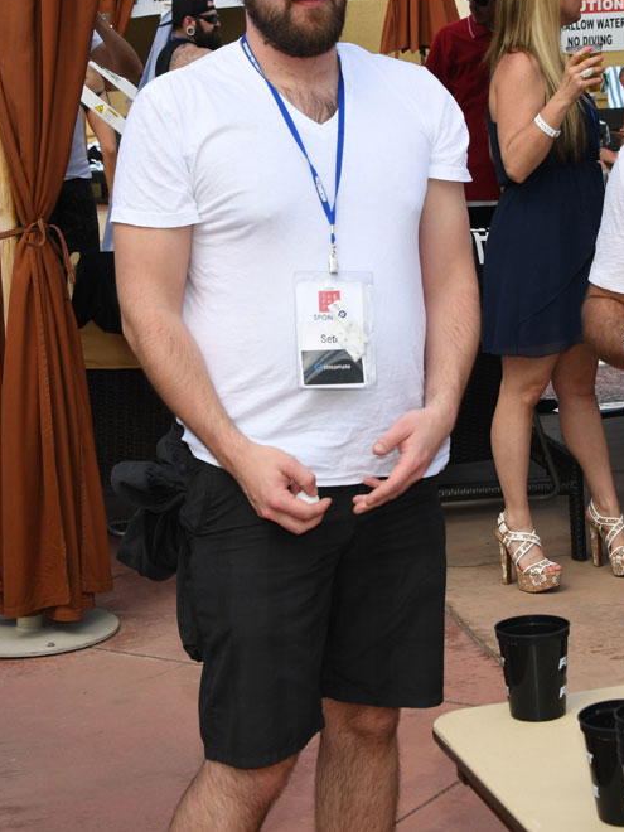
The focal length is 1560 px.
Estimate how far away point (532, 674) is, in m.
2.324
